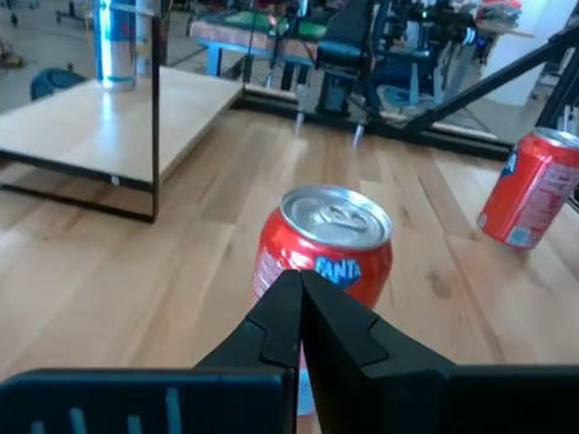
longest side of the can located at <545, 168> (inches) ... 5
